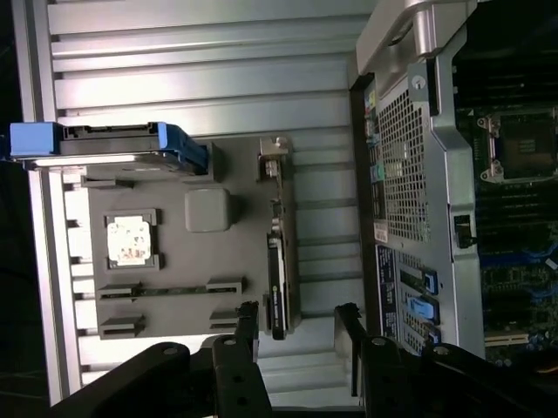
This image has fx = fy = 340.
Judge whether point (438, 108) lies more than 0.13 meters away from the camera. Yes
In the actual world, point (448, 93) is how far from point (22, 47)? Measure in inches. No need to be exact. ~17 inches
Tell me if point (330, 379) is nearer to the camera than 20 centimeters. No
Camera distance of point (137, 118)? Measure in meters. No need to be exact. ~0.37 meters
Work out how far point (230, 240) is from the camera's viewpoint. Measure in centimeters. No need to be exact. ~37 centimeters
